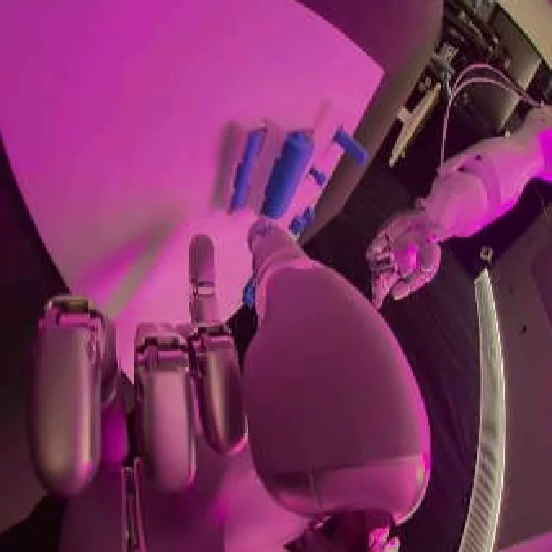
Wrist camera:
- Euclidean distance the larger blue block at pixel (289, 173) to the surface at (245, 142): 1.9 inches
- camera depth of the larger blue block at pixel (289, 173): 6.3 inches
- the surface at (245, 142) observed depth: 4.8 inches
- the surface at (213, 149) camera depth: 4.8 inches
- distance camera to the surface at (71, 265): 3.0 inches
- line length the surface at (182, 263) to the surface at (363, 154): 8.4 inches
